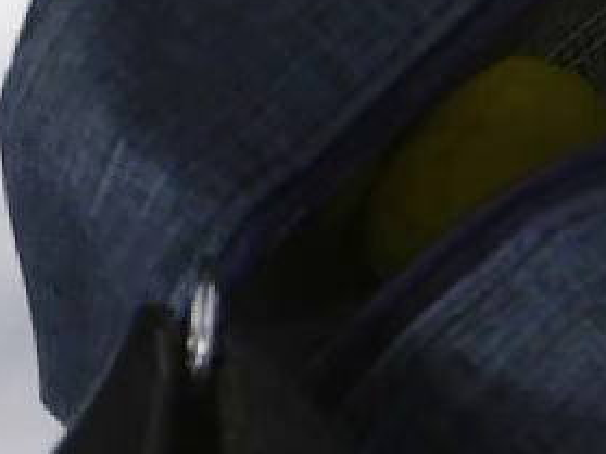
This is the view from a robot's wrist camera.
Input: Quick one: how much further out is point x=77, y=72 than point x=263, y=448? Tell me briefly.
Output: 6.3 cm more distance.
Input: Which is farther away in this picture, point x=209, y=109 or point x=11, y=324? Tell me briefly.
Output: Point x=11, y=324 lies farther out.
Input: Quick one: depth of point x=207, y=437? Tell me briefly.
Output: Point x=207, y=437 sits about 10.2 cm away.
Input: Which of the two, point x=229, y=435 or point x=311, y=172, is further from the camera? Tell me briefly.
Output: It's point x=311, y=172.
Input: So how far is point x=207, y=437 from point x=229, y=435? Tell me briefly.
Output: ~1.1 cm
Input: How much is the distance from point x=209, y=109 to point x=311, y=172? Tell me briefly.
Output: It's about 1.7 cm.
